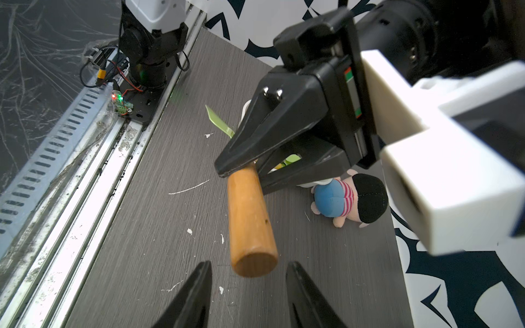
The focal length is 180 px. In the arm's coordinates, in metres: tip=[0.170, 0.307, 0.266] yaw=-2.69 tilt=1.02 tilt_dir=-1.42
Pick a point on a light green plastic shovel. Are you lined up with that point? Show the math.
Light green plastic shovel: at (250, 215)
Where the gripper would land if lowered vertically: (254, 270)
Gap right in the image ≈ -0.008 m
Gap up in the image ≈ 0.023 m
Image right, in the arm's axes = (cos(yaw), sin(yaw)) = (cos(-2.69), sin(-2.69)) = (-0.900, -0.436)
Image up, in the arm's axes = (-sin(yaw), cos(yaw)) = (0.436, -0.900)
Move = gap right × image right + gap up × image up = -0.008 × (-0.900, -0.436) + 0.023 × (0.436, -0.900) = (0.017, -0.017) m
Goal = tip + move = (0.170, 0.307) + (0.017, -0.017) = (0.187, 0.290) m
Distance to move = √(0.017² + (-0.017)²) = 0.024 m
Lined up (within 0.02 m)? 0.024 ≥ 0.02, so no
